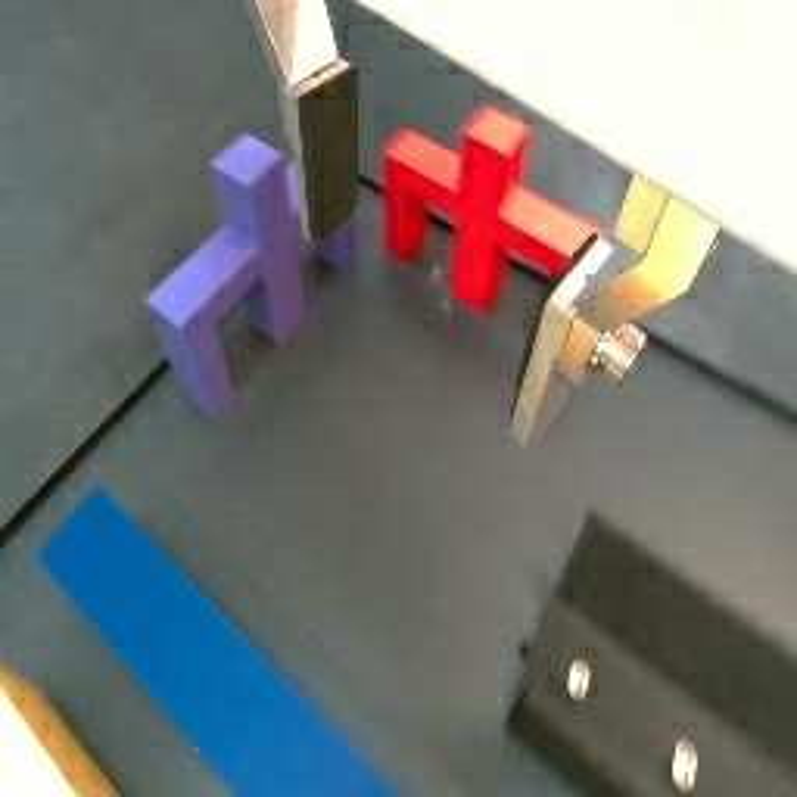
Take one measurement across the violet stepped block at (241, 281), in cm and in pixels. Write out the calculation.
Real span: about 8.7 cm
Endpoints: (187, 256), (303, 311)
Span in pixels = sqrt((303 - 187)^2 + (311 - 256)^2) = 128 px
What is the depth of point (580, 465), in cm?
30.3
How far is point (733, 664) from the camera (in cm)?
22.4
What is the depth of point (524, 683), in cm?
22.7
